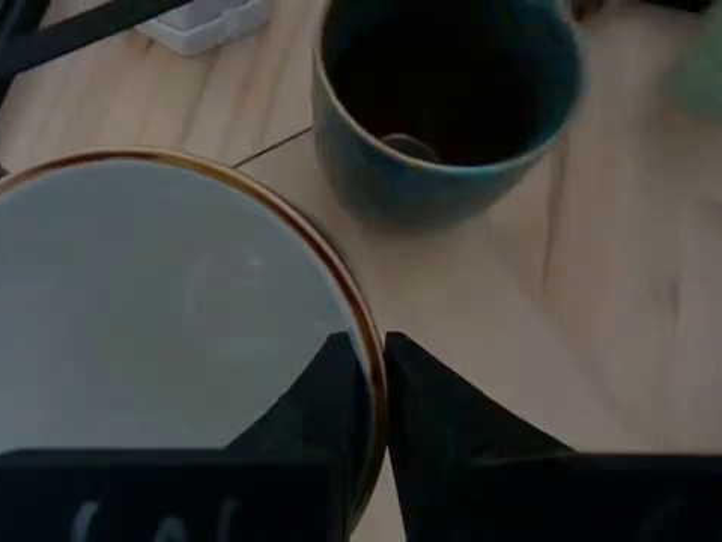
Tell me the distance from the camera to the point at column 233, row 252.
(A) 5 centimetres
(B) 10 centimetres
B
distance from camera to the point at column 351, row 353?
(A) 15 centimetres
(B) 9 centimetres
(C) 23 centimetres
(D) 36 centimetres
B
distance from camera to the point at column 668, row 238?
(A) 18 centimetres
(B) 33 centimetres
B
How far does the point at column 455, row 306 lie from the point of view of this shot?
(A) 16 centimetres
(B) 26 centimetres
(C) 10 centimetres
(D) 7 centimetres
B
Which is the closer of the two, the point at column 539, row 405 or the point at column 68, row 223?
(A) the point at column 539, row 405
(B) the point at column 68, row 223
B
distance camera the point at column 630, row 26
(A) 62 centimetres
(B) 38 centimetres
B
